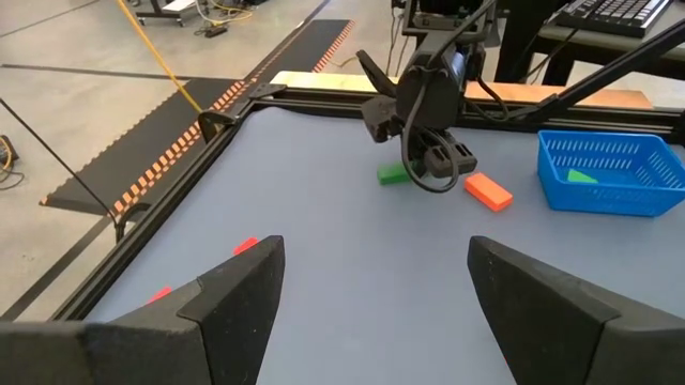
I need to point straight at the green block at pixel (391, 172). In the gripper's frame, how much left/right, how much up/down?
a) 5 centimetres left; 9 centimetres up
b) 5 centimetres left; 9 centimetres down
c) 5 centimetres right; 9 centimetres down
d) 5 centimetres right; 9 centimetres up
c)
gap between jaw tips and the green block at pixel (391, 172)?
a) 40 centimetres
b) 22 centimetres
a)
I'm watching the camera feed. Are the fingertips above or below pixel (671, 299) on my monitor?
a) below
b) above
b)
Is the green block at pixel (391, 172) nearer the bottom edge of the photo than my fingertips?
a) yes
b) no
b)
